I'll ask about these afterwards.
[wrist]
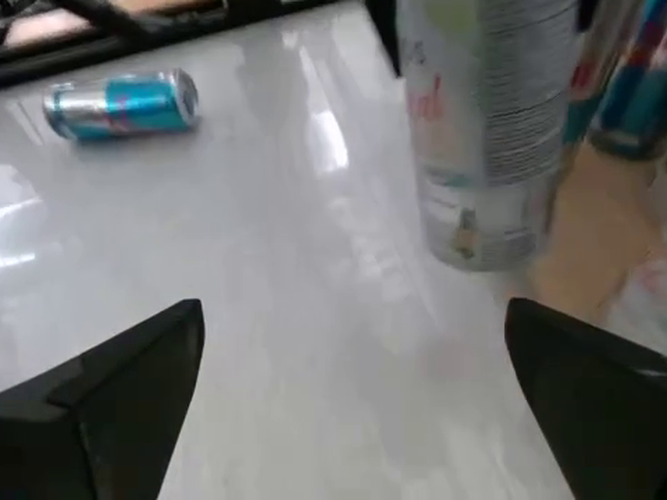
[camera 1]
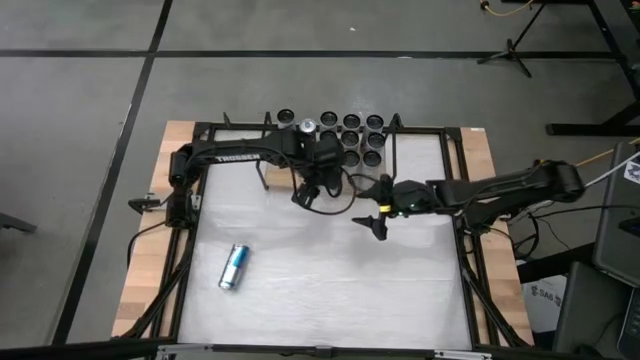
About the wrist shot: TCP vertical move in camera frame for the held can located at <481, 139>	Up.
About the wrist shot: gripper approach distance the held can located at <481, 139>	5.9 centimetres.
